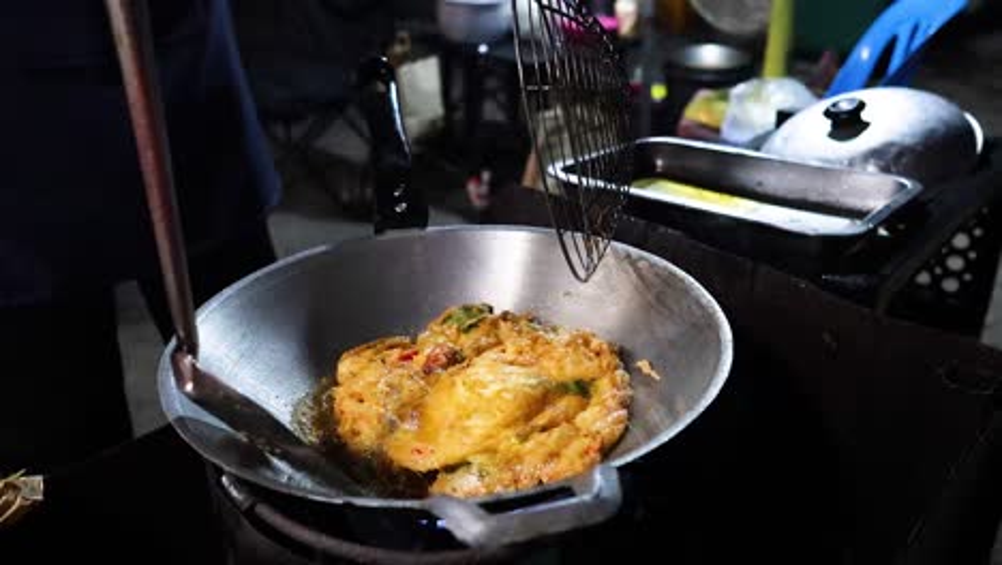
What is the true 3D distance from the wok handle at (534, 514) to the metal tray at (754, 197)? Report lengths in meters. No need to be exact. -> About 0.6 m, straight-line.
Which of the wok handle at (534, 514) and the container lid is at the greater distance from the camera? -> My answer is the container lid.
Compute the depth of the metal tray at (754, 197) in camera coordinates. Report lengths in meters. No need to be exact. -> The camera is 1.3 m from the metal tray at (754, 197).
